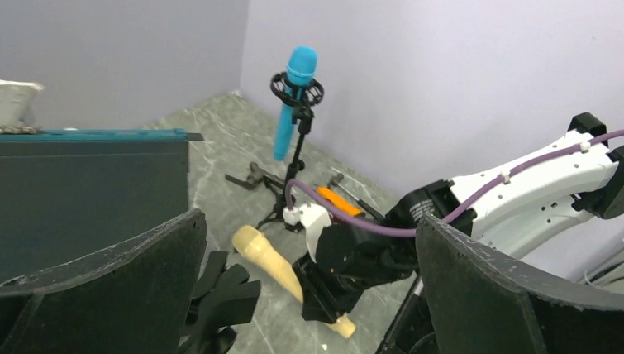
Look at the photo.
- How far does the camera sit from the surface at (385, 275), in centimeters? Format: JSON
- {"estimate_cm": 41.6}
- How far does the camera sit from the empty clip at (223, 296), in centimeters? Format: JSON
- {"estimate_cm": 26.5}
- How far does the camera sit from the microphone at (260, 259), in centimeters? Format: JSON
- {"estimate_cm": 53.9}
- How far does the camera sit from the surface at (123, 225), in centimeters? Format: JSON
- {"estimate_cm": 43.2}
